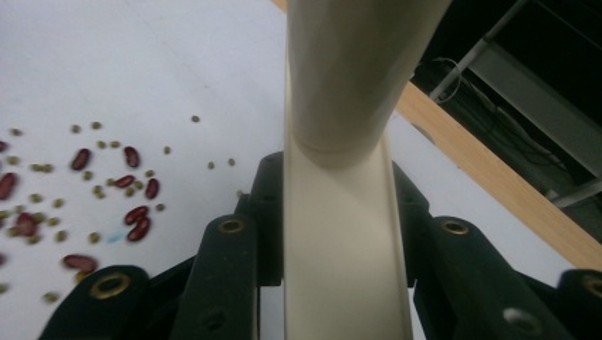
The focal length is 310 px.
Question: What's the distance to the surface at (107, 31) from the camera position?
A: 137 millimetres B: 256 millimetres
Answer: B

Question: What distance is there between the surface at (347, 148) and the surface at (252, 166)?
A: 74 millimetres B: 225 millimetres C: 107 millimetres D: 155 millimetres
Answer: D

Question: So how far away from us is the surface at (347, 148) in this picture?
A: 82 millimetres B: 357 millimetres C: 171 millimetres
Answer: A

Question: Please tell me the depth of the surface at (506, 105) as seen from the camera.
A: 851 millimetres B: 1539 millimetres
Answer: B

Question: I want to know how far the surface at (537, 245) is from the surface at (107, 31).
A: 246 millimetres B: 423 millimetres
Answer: B

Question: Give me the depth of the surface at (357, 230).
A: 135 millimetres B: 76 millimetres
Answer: B

